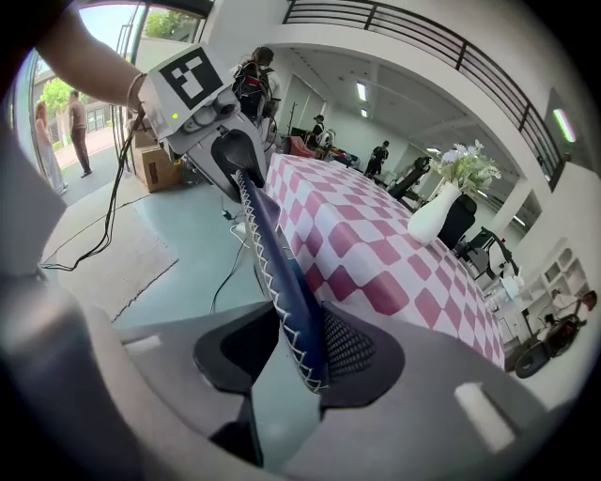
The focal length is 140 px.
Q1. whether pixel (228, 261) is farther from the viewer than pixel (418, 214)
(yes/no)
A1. Yes.

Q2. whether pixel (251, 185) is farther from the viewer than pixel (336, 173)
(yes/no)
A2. No.

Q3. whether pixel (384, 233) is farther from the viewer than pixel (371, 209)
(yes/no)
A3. No.

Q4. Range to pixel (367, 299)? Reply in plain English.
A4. Relative to the camera, pixel (367, 299) sits at a depth of 24.2 centimeters.

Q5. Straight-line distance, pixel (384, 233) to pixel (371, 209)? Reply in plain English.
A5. The distance of pixel (384, 233) from pixel (371, 209) is about 11.6 centimeters.

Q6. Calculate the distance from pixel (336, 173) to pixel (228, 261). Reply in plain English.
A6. The Euclidean distance from pixel (336, 173) to pixel (228, 261) measures 88.6 centimeters.

